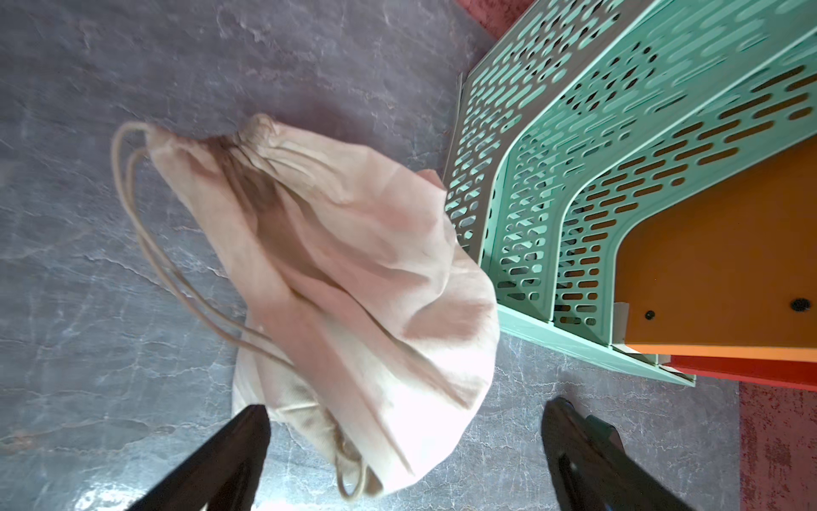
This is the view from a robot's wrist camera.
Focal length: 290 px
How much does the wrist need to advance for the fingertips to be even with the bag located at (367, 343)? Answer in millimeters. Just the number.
28
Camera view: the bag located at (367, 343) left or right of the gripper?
left
